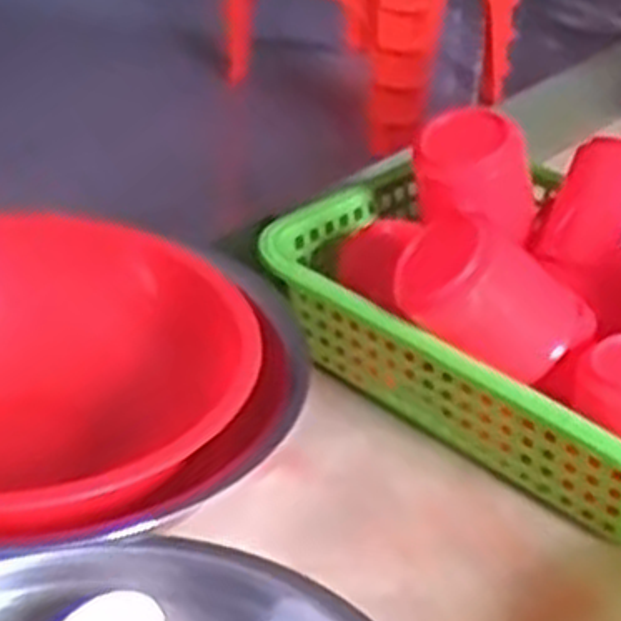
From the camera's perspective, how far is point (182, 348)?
697 millimetres

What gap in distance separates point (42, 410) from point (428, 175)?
265 mm

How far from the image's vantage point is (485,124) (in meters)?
0.708

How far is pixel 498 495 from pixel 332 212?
207 mm

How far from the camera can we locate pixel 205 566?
1.687 ft

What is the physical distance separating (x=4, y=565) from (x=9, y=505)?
0.102 ft

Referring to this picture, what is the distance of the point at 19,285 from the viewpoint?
2.216 feet

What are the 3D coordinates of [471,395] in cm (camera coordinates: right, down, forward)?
(8.6, 4.6, 64.1)

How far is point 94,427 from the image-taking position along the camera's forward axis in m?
0.705

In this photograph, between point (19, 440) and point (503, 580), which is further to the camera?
point (19, 440)

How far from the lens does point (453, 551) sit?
2.020 ft

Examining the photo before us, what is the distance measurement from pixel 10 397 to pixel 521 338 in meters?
0.291

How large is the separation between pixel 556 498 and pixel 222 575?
201 millimetres

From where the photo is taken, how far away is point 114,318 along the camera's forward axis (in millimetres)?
687

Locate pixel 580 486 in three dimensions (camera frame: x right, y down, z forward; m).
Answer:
(0.136, 0.090, 0.607)

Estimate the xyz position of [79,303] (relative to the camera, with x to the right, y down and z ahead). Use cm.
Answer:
(-13.2, -0.3, 68.2)

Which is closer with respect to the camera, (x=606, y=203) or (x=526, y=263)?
(x=526, y=263)

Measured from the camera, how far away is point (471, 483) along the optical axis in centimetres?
66.5

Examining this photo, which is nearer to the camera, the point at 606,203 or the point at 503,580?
the point at 503,580

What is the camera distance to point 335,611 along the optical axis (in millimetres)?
486

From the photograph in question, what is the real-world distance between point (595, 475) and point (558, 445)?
2.3 cm
